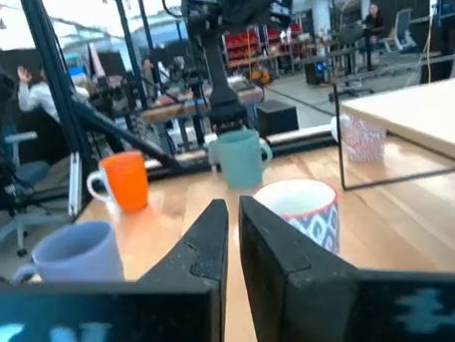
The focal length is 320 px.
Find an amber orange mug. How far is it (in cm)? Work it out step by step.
Location: (121, 173)
Opposite edges: (117, 154), (117, 204)
Size in the image = 204 − 154 = 50 px
Physical size ≈ 9.9 cm
Depth = focal length × physical size ÷ size in the image = 320 × 9.9 ÷ 50 = 63.4 cm
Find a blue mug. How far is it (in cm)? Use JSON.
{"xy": [241, 148], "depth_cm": 59.4}
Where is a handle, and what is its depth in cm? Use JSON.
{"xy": [95, 176], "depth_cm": 62.5}
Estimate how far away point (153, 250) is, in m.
0.48
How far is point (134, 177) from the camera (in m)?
0.62
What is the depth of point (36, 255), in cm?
34.7
